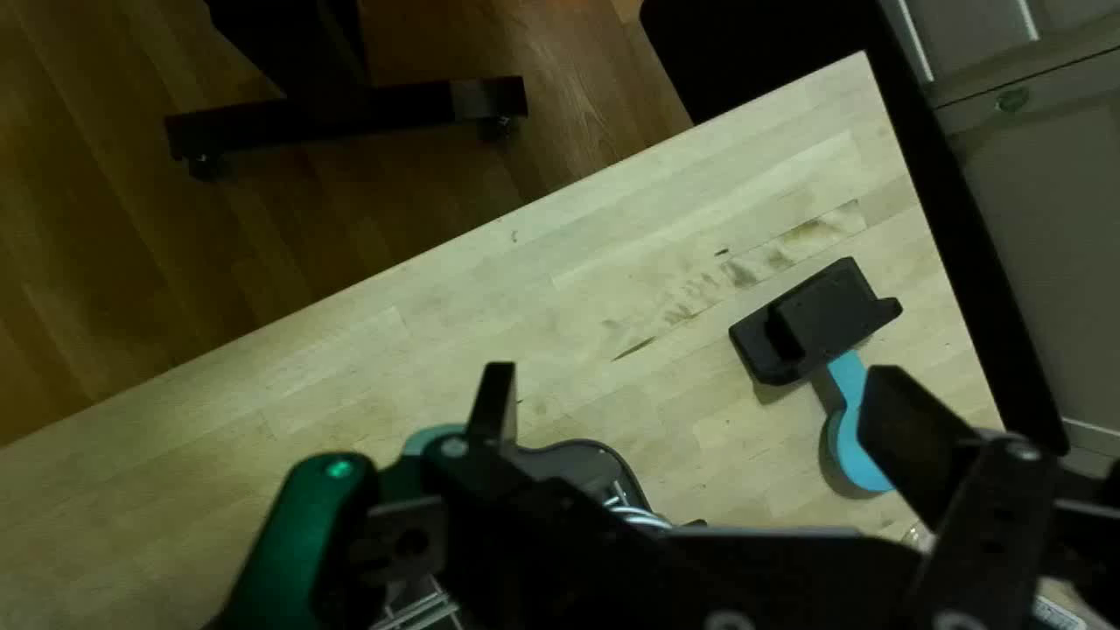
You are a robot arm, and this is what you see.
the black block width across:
52 millimetres
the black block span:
98 millimetres
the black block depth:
415 millimetres
